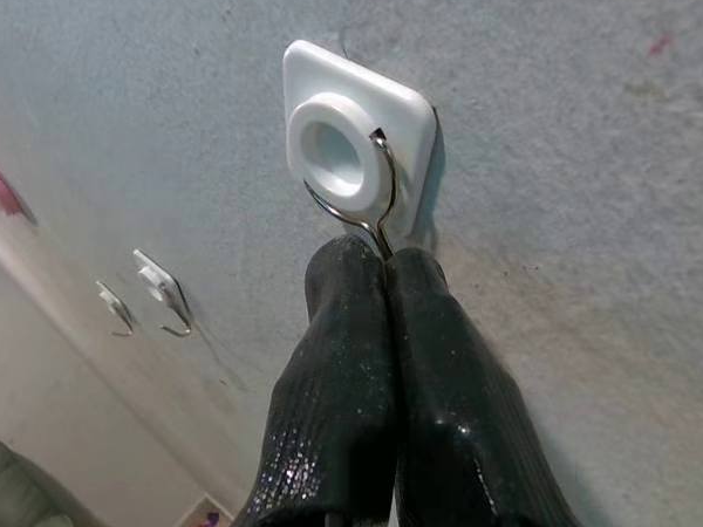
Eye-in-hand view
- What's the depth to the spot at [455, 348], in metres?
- 0.065 m
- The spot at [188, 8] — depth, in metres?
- 0.154 m
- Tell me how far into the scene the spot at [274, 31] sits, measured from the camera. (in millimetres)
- 133 mm
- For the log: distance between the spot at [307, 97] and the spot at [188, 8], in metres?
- 0.059 m
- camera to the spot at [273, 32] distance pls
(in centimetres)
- 13.3 cm
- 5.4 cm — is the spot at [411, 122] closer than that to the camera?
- no
